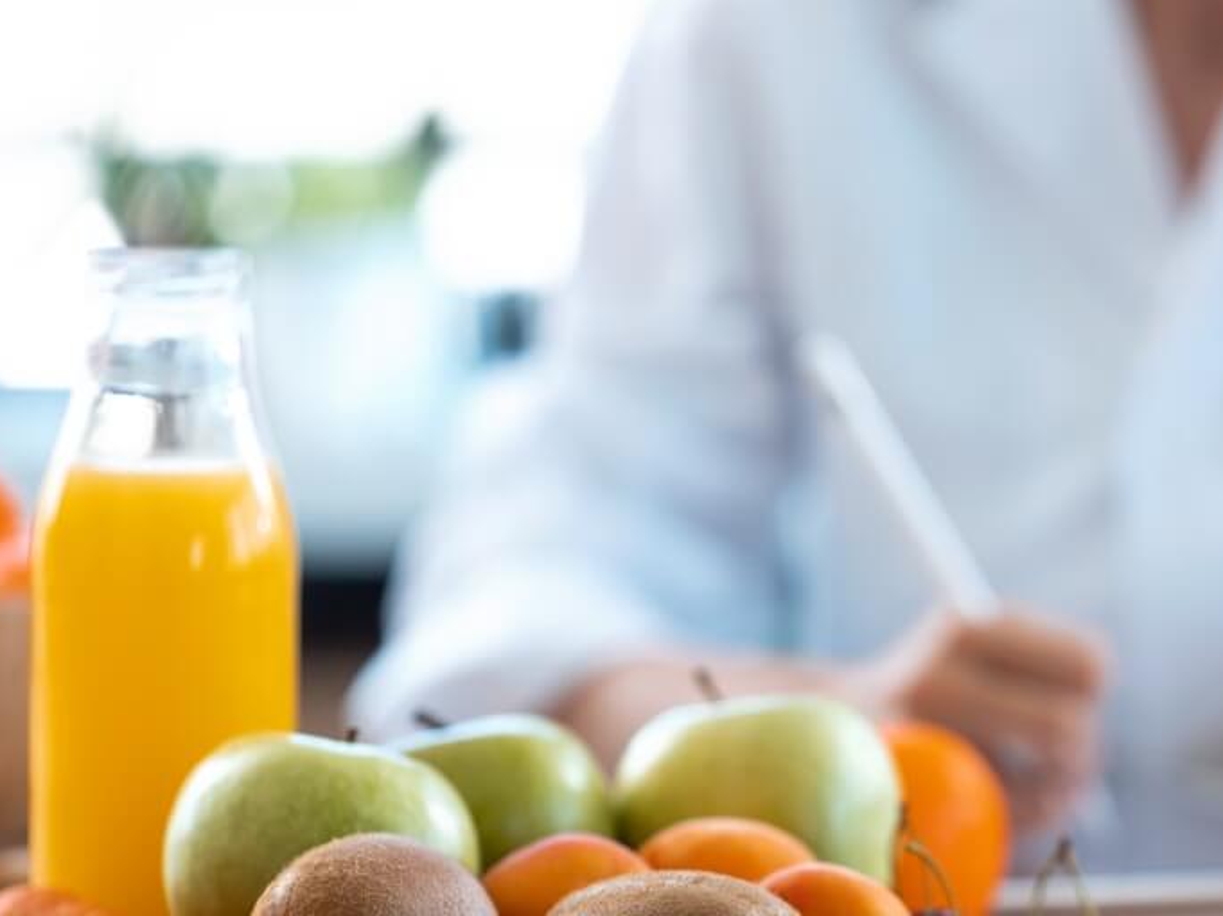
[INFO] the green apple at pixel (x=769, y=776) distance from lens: 79.5cm
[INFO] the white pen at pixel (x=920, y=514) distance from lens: 108.8cm
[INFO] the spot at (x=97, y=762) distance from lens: 82.7cm
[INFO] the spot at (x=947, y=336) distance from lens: 135.4cm
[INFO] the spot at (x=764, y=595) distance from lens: 140.3cm
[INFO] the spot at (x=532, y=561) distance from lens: 126.1cm
